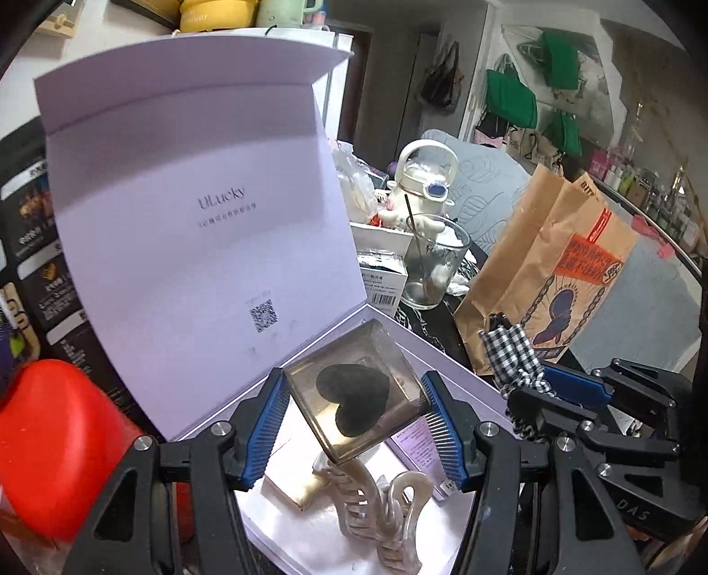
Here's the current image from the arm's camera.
[INFO] distance camera to the spot at <337, 193>: 9.3 inches
[INFO] measured depth of the spot at <355, 438>: 3.3 inches
[INFO] true distance the spot at <233, 422> to the open white box at pixel <208, 213>: 5.2 inches
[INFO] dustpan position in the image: dustpan not visible
